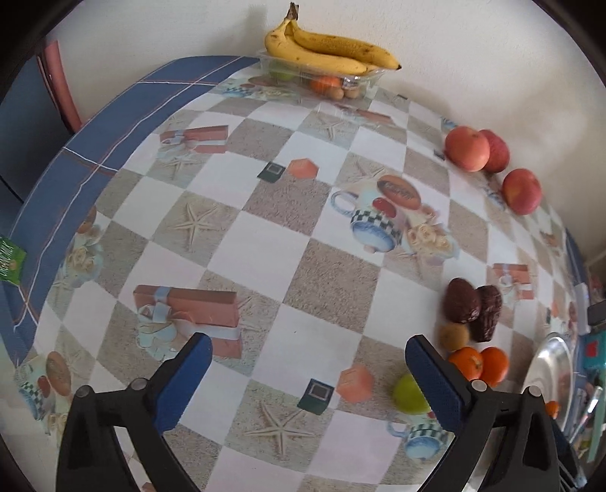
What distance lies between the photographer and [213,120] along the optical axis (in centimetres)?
23.3

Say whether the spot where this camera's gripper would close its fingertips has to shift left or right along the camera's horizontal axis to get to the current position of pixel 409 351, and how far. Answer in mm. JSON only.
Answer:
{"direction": "right", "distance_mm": 50}

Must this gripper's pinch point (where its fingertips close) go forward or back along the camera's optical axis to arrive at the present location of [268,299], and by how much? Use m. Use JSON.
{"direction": "forward", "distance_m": 0.040}

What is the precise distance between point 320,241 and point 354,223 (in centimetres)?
3.7

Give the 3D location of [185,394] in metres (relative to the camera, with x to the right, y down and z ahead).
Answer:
(-0.048, 0.051, 0.073)

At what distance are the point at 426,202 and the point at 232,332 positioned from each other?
0.23m

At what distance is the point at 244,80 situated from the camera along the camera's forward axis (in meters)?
0.29

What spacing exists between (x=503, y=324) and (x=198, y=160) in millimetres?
384

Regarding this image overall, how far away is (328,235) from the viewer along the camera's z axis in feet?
0.65

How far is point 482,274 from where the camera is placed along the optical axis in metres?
0.20

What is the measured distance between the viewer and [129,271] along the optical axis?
0.16 metres

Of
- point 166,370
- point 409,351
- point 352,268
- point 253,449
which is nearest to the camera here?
point 166,370

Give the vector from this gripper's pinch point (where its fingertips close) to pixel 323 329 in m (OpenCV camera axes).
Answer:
(0.013, 0.012, 0.037)

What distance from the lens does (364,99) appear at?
0.993 ft

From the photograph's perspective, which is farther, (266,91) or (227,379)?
(266,91)

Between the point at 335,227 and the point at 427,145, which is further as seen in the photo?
the point at 427,145

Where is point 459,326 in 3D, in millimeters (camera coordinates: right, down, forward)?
(129, 51, 160)

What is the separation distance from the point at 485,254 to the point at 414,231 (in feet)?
0.35

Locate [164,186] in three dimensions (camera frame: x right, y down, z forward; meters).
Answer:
(-0.144, -0.081, 0.194)

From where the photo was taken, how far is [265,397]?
0.14 m

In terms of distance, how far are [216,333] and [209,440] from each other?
8.5 cm

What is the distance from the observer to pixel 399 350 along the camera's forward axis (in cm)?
16.8

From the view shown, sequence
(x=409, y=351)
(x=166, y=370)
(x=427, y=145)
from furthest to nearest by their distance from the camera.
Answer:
1. (x=427, y=145)
2. (x=409, y=351)
3. (x=166, y=370)

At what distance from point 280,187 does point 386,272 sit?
4.82 inches

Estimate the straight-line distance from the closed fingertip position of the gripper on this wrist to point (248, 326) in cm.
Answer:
5.2

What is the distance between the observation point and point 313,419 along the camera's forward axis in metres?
0.14

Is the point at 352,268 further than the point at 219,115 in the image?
No
